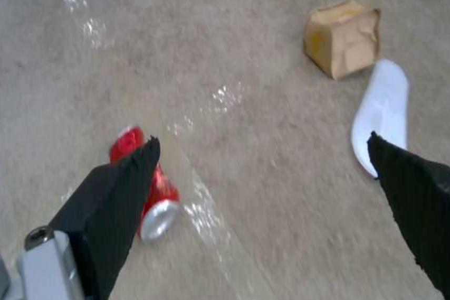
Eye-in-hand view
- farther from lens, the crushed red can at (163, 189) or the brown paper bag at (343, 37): The brown paper bag.
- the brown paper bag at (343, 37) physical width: 17 cm.
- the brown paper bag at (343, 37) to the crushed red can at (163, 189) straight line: 42 cm.
